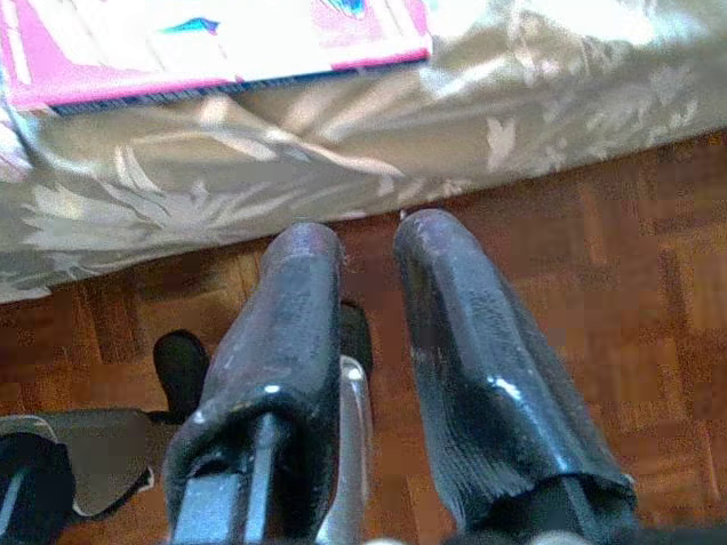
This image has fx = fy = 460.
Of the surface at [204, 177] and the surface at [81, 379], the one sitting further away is the surface at [81, 379].
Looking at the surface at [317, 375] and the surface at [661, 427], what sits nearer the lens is the surface at [317, 375].
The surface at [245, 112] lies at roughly 27.0 centimetres from the camera.
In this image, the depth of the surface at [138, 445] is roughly 43.3 centimetres.
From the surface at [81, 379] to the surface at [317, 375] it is 77.9 centimetres.
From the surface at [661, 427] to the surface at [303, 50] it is 78.5 centimetres.
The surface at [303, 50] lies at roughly 25.3 centimetres from the camera.
